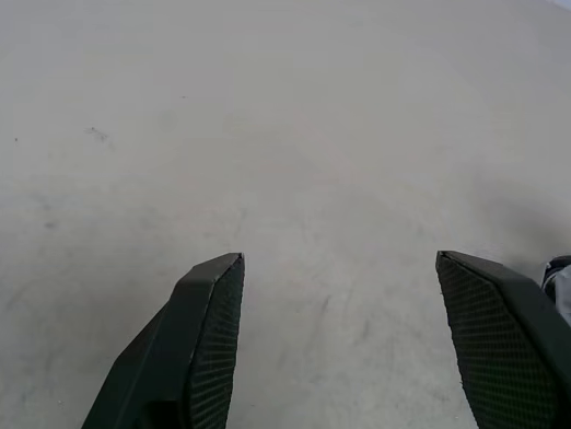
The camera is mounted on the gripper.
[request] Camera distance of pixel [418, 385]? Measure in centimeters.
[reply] Measured from the camera, pixel [418, 385] is 16.4 centimeters away.
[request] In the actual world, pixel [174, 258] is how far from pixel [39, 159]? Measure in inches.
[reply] Between pixel [174, 258] and pixel [39, 159], the distance is 2.6 inches.
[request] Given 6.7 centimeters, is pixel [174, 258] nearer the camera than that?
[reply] no
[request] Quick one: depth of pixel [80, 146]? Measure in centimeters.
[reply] Measured from the camera, pixel [80, 146] is 17.9 centimeters away.
